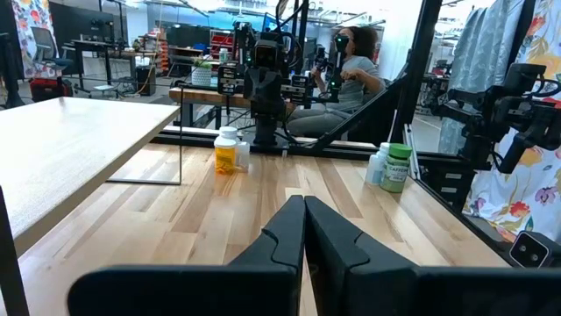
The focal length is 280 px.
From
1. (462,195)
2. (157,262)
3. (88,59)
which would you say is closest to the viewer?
(157,262)

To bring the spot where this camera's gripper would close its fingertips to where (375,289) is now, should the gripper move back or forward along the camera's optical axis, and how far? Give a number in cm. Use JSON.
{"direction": "back", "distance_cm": 6.3}

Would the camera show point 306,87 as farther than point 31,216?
Yes

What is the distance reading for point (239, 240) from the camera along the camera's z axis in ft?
1.38

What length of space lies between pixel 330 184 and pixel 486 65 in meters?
2.99

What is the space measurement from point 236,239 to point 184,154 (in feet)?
1.26

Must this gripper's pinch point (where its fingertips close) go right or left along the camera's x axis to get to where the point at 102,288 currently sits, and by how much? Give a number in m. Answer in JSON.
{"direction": "left", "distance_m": 0.032}

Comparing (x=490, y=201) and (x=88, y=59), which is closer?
(x=490, y=201)

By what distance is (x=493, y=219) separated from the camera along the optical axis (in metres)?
2.46

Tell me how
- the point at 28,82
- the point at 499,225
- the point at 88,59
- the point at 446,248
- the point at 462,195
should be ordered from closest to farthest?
the point at 446,248 < the point at 462,195 < the point at 499,225 < the point at 28,82 < the point at 88,59

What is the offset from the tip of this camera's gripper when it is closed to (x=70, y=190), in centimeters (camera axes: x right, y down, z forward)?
(-17.1, 0.4, 10.4)

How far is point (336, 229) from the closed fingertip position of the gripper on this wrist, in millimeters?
34

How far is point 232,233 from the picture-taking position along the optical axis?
1.432 feet

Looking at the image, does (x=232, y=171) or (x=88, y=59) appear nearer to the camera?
(x=232, y=171)

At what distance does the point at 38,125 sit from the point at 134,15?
5239 millimetres

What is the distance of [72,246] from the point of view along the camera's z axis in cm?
37.3

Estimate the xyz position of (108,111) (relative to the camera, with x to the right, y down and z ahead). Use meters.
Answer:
(-0.281, -0.079, 0.454)

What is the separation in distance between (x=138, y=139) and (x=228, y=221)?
0.20m

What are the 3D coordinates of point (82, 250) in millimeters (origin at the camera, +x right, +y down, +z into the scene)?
(-262, 119, 368)

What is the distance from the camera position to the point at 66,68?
4753mm

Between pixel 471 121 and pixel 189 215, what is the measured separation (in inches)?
33.14

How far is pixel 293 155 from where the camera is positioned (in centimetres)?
81.0

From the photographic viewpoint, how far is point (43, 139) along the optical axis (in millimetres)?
305

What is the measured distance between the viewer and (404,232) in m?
0.48

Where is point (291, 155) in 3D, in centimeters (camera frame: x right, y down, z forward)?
(2.6, -1.2, 80.8)

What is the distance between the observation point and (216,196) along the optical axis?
0.54 meters

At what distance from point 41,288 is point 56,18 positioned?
19.744 feet
